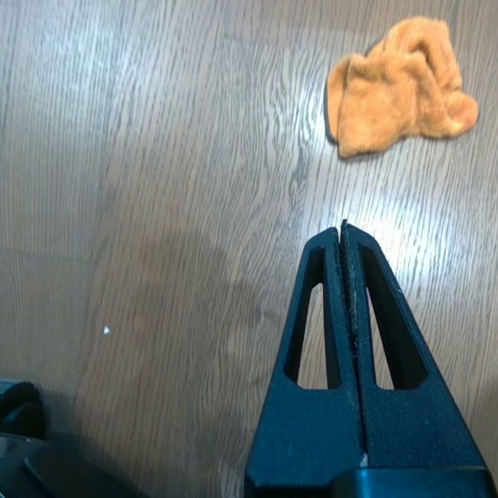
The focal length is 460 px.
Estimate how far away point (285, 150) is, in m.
0.577
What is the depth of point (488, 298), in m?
0.575
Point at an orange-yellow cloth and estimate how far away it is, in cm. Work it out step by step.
Pixel: (396, 96)
Endpoints: (327, 117), (458, 67)
Size in the image = sqrt((458 - 327)^2 + (117 - 67)^2) = 140 px
Real size ≈ 17.3 cm
Distance from the camera = focal length * real size / size in the image = 460 * 17.3 / 140 = 56.8 cm
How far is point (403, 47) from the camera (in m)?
0.544
